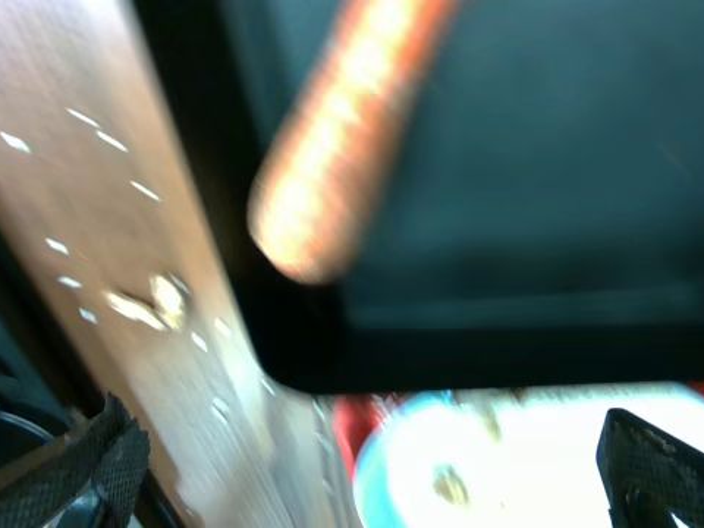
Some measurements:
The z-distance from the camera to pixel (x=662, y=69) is 5.8in.
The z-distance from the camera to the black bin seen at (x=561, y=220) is 6.9in.
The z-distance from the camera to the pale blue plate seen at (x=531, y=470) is 9.4in.
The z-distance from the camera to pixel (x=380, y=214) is 7.3in.
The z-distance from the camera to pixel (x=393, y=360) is 7.8in.
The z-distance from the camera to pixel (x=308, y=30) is 6.2in.
